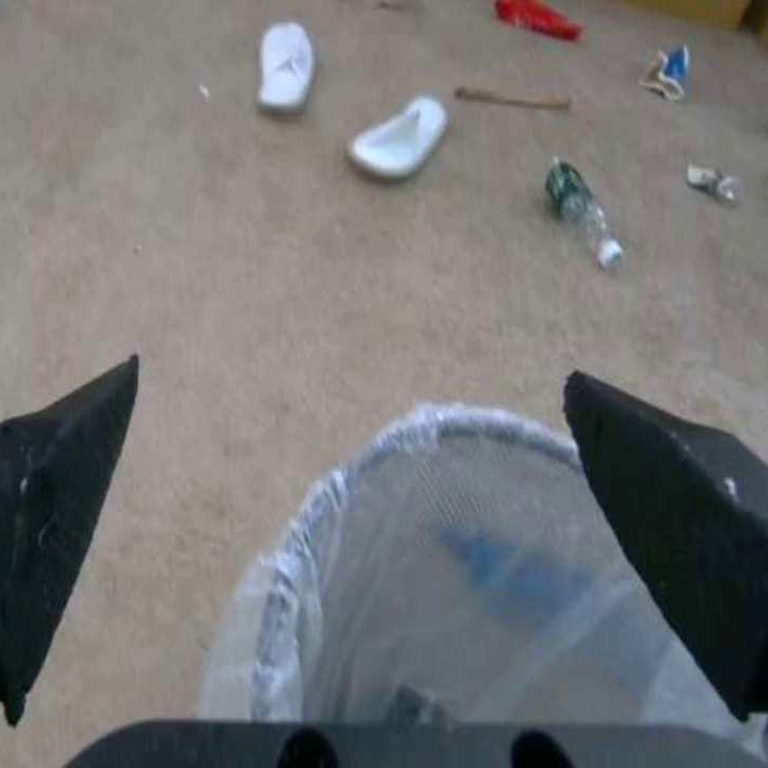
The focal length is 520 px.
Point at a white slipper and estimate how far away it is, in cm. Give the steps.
Pixel: (393, 150)
Edges: (388, 119), (419, 166)
Apparent size = √((419 − 388)² + (166 − 119)²) = 56 px
Physical size ≈ 9.2 cm
Distance from the camera = focal length × physical size ÷ apparent size = 520 × 9.2 ÷ 56 = 85.4 cm
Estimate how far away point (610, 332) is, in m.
0.748
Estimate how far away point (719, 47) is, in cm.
141.6
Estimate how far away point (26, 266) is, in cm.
67.6
